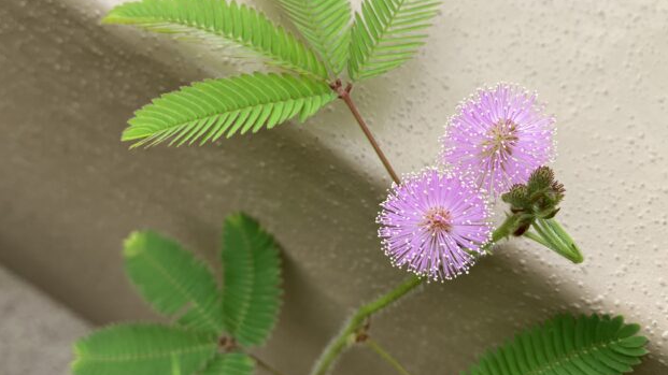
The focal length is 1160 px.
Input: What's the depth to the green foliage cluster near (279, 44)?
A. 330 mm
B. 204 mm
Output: B.
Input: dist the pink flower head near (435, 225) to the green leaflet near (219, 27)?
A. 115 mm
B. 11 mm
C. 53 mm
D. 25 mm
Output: C.
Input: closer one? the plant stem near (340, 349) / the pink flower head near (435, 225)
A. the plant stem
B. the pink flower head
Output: B.
